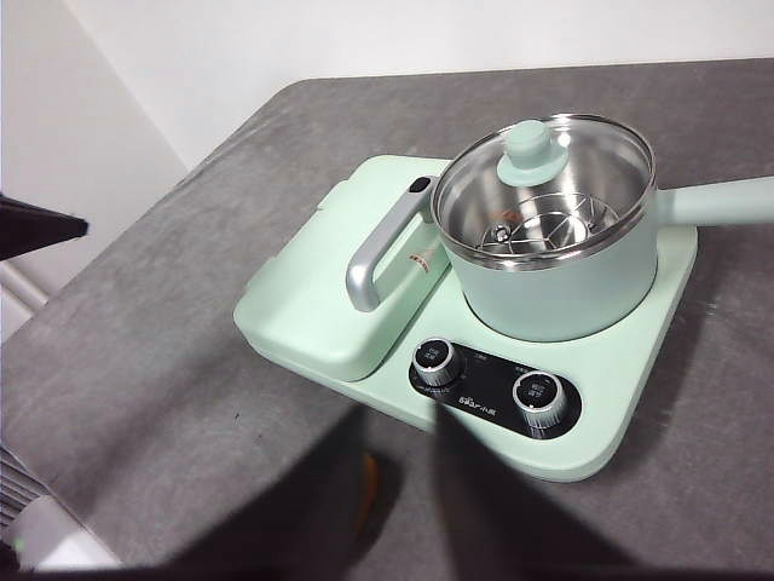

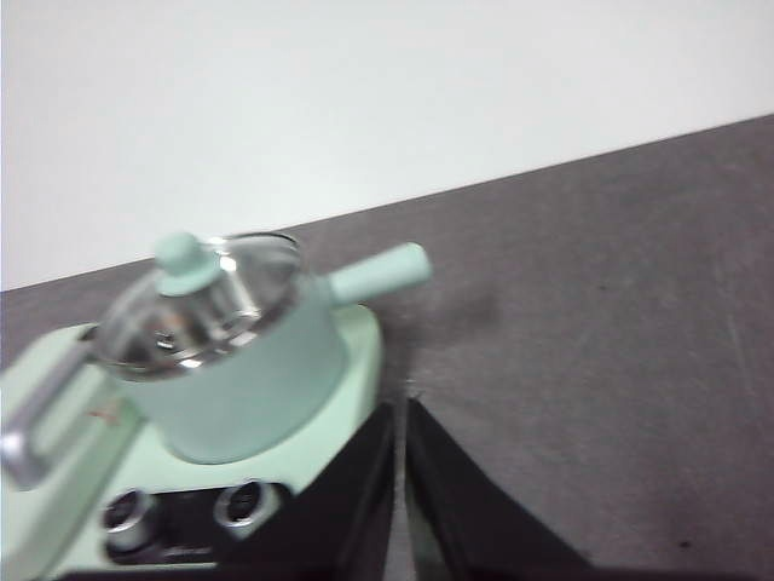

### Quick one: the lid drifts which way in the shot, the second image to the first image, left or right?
Right

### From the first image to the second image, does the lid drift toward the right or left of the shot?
Left

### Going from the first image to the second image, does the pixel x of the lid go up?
No

